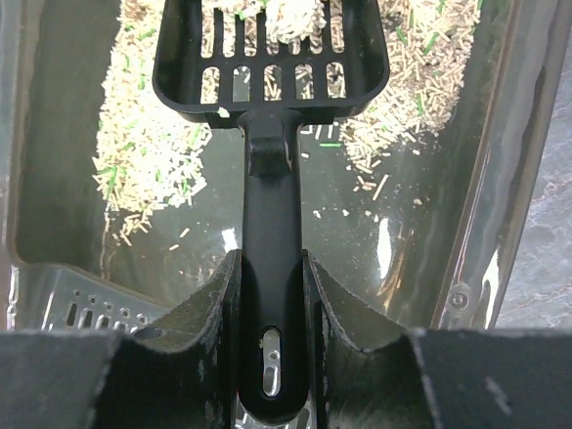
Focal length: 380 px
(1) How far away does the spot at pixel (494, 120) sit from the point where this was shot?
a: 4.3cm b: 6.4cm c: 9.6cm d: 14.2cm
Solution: d
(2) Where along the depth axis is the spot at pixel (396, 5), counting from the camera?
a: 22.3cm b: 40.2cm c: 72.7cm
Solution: a
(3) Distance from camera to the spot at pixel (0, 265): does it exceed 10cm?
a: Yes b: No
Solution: a
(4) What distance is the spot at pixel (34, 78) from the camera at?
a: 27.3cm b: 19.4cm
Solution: b
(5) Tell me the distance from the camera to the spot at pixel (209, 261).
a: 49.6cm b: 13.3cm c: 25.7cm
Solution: c
